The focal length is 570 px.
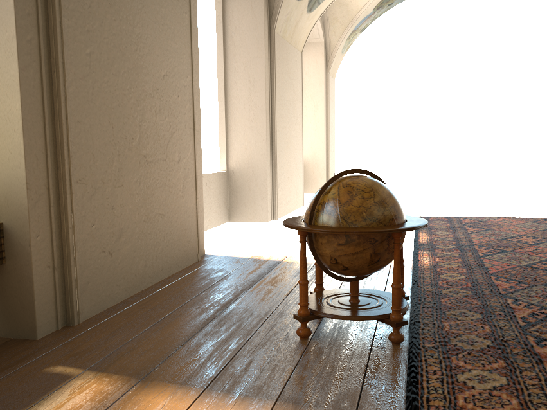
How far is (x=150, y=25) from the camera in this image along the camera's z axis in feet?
22.5

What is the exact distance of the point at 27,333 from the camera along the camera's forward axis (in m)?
5.02

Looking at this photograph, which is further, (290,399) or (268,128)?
(268,128)

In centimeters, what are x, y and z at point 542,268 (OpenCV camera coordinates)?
(350, 82, 731)

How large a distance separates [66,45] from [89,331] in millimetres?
2605

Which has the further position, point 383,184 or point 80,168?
point 80,168

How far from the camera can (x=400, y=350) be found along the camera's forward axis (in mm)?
4543

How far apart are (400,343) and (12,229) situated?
3436 mm

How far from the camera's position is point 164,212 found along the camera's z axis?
727 centimetres

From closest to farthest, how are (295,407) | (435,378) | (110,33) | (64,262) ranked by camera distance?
(295,407), (435,378), (64,262), (110,33)

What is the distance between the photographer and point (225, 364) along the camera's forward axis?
4342mm

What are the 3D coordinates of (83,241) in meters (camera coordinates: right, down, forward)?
(-1.83, 0.35, 5.52)

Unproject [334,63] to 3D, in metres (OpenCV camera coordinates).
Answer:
(2.19, -5.08, 20.47)

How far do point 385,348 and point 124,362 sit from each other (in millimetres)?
2077

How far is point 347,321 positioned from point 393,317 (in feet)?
2.51

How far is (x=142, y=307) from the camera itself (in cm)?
596

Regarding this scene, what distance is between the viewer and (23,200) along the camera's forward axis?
4.89 m

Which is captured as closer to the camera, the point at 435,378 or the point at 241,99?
the point at 435,378

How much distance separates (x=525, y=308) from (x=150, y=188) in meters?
4.35

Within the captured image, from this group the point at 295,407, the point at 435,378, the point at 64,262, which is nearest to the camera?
the point at 295,407

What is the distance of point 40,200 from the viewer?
505 centimetres

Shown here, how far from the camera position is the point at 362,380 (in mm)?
3981

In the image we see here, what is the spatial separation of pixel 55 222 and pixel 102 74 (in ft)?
5.28
